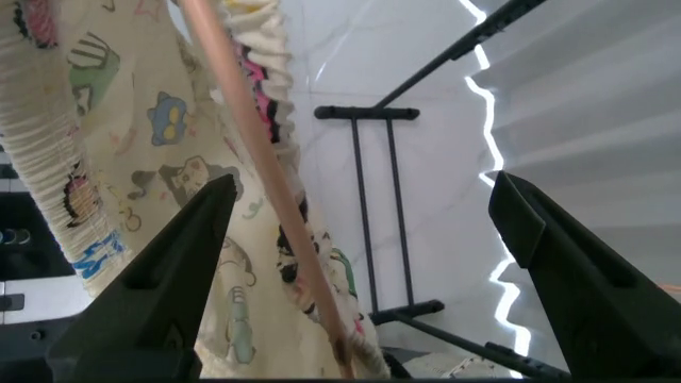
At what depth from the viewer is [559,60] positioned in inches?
46.18

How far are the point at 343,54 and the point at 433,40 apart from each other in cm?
40.9

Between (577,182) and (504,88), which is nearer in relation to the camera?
(577,182)

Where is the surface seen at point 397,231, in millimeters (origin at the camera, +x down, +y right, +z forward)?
(143, 212, 1240)

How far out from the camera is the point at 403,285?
4.015ft

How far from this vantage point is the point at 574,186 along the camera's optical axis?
114.7cm

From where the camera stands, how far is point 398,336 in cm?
118.9

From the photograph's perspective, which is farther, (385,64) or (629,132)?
(385,64)

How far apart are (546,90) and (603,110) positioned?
8.74 inches

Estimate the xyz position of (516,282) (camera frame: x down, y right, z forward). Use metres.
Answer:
(0.359, 0.704, 1.356)

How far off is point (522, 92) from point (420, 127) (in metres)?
0.42

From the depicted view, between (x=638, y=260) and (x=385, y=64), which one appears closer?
(x=638, y=260)

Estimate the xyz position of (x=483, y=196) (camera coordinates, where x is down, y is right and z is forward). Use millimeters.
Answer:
(20, 585, 1389)

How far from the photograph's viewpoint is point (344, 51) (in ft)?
4.10

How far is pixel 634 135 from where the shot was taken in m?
0.97

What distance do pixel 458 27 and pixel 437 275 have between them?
101.5cm

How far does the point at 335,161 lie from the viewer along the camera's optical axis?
1.19 m

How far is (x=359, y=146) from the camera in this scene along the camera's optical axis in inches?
48.23

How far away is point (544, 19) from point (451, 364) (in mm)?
1183

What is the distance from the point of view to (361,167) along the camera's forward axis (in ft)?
4.00

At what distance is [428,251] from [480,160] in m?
0.45
